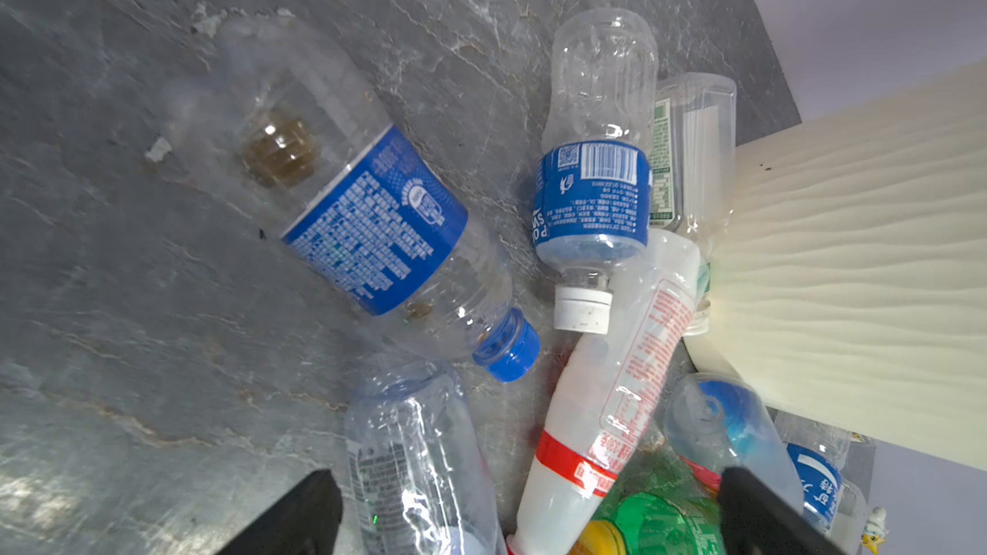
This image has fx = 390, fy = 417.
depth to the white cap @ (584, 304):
201 mm
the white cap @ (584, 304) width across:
28 mm
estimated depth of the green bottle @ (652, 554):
233 mm
